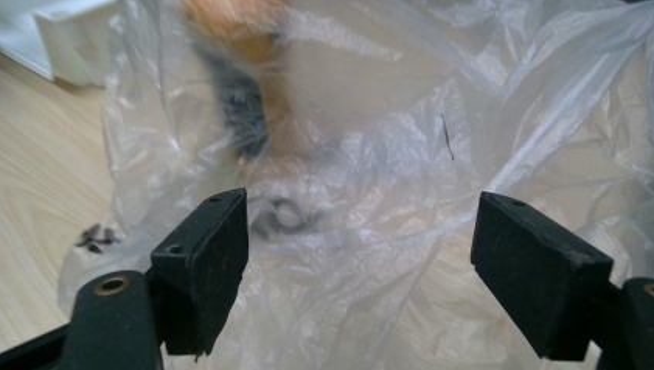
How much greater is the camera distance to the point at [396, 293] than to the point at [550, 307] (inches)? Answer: 4.8
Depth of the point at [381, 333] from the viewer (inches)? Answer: 7.1
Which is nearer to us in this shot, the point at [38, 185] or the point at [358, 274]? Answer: point at [358, 274]
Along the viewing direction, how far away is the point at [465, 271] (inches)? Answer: 7.7
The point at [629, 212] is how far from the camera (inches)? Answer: 8.9
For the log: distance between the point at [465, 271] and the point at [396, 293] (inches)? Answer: 1.7
